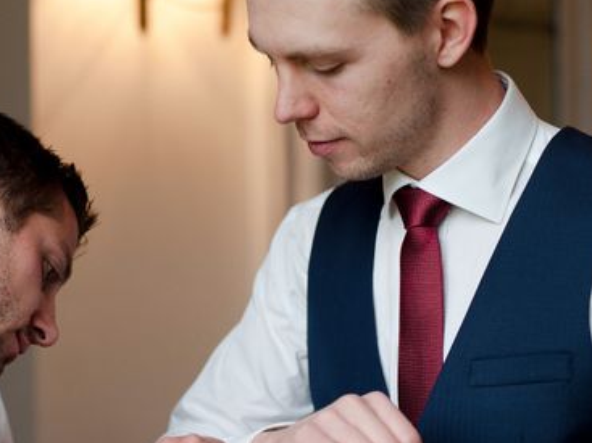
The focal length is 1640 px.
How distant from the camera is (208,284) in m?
4.47

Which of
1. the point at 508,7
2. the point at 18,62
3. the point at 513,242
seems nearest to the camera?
the point at 513,242

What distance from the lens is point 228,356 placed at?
2028 millimetres

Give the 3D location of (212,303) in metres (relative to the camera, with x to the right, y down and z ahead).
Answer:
(-0.23, 0.22, 4.48)

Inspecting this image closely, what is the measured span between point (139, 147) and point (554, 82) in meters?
2.17

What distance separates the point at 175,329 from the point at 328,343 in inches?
97.5

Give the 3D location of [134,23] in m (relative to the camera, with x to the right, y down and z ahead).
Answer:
(-0.42, -0.51, 4.24)

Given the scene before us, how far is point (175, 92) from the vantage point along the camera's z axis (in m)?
4.37

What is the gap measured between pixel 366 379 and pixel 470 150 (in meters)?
0.29

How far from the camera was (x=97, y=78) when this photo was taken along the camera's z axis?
4.14m

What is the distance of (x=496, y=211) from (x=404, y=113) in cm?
16

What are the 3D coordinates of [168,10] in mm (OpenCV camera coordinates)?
(-336, -558, 4337)

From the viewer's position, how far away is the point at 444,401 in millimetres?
1789

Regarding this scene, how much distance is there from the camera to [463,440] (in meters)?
1.78

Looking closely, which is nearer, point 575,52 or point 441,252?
point 441,252

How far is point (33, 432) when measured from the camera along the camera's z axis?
3.98m

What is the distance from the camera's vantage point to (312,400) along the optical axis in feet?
6.60

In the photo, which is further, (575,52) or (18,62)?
(575,52)

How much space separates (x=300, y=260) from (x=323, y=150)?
0.24 metres

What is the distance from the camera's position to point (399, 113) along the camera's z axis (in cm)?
182

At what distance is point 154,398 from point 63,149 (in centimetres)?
74

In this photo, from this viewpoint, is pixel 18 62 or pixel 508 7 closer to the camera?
pixel 18 62

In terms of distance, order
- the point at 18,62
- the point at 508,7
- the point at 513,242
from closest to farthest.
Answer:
the point at 513,242, the point at 18,62, the point at 508,7
